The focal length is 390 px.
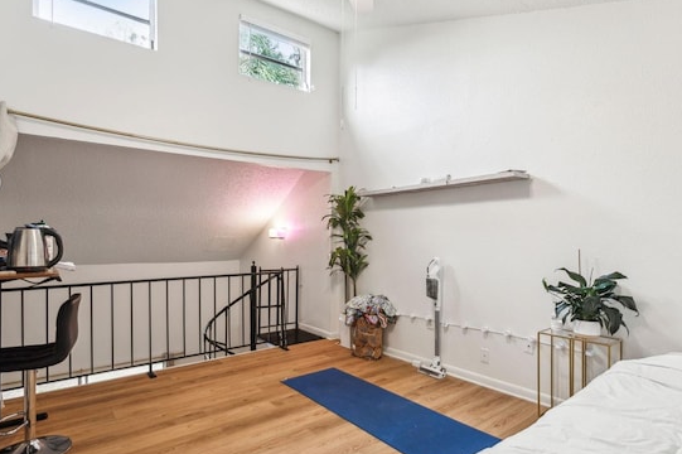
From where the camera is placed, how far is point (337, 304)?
5.17 meters

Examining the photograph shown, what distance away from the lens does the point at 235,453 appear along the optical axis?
2.48m

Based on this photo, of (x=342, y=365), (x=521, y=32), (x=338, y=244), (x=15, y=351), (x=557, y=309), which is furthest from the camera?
(x=338, y=244)

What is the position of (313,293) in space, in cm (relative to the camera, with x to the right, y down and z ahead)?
(-41, 98, 570)

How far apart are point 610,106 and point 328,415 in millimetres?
3199

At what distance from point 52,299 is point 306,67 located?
4.58 metres

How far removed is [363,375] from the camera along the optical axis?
393 centimetres

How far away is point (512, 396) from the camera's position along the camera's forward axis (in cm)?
339

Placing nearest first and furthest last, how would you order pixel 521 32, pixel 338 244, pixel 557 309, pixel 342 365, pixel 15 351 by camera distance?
1. pixel 15 351
2. pixel 557 309
3. pixel 521 32
4. pixel 342 365
5. pixel 338 244

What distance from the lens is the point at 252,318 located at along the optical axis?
478cm

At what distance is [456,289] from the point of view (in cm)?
385

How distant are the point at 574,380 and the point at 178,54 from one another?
185 inches

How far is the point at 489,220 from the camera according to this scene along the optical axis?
361cm

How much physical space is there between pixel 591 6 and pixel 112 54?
4124 mm

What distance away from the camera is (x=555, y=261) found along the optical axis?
3181mm

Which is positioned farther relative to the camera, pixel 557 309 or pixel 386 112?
pixel 386 112

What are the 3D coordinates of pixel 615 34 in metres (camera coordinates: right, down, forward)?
(2.05, -1.43, 2.92)

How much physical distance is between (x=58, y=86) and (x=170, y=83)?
37.8 inches

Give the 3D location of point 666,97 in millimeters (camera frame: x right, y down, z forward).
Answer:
(2247, -891, 2696)

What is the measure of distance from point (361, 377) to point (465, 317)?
3.93 ft

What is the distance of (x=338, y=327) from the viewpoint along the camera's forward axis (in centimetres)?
520

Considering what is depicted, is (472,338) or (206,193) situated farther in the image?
(206,193)

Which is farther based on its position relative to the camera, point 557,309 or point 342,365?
point 342,365
